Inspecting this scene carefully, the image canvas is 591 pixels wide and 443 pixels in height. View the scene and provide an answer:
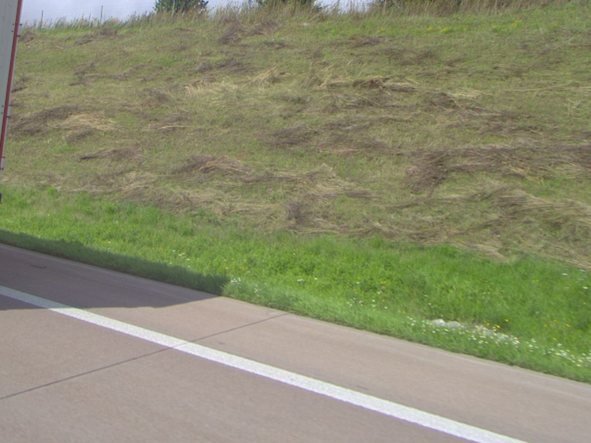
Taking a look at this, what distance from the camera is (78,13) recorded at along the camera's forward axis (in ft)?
19.7

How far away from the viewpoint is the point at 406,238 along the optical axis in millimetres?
13049

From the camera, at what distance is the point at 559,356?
745 cm

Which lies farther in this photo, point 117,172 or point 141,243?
point 117,172

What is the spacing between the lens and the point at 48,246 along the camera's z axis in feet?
33.2

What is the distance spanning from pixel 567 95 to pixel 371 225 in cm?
802

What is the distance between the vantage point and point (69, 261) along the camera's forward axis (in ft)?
31.2

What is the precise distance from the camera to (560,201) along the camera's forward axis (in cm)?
1357

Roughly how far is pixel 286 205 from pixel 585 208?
6.33 metres

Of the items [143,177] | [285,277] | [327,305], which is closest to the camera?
[327,305]

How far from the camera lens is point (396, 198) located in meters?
14.4

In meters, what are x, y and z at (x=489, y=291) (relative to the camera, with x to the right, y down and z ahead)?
(3.29, 1.15, 10.92)

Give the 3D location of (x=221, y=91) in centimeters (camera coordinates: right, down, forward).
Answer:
(-280, -474, 2153)

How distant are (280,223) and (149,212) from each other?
11.7 feet

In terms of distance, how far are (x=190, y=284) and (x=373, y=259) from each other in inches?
187

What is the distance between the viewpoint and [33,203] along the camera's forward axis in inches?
631

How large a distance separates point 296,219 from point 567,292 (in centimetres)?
566

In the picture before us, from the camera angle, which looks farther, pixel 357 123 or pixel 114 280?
pixel 357 123

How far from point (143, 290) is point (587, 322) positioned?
22.9ft

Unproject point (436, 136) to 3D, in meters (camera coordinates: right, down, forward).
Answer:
(3.76, -2.28, 16.70)

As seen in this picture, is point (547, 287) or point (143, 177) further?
point (143, 177)

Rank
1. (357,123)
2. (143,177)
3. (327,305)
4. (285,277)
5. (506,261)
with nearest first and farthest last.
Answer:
(327,305)
(285,277)
(506,261)
(143,177)
(357,123)

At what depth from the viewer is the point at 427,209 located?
45.4ft
